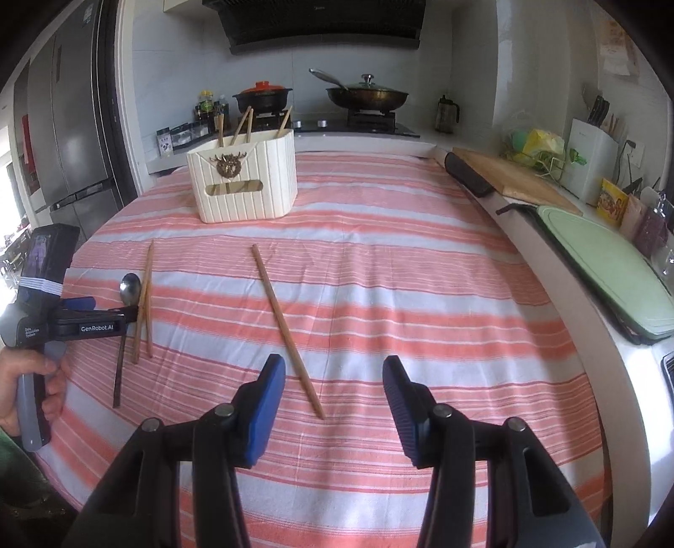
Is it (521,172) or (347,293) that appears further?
(521,172)

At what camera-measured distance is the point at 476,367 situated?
0.192m

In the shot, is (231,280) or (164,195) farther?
(164,195)

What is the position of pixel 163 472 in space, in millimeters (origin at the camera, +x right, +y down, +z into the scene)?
(-48, 52, 48)

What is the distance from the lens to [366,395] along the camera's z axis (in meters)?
0.180

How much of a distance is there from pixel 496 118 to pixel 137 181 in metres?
1.313

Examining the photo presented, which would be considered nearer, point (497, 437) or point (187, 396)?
point (497, 437)

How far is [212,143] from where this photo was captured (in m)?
0.380

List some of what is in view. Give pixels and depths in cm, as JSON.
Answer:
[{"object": "single chopstick", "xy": [286, 329], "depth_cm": 22.7}]

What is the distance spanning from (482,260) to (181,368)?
1.208 feet

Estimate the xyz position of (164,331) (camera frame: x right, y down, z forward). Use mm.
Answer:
(-172, 41, 222)

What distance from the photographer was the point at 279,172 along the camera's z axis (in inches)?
13.51

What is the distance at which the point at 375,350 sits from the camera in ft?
0.688

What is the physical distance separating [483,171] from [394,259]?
31.2 cm

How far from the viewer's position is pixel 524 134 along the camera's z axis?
0.515 metres

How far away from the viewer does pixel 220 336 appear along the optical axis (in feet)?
0.728

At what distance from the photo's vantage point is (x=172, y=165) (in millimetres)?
728

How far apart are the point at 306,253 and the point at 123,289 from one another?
0.801ft
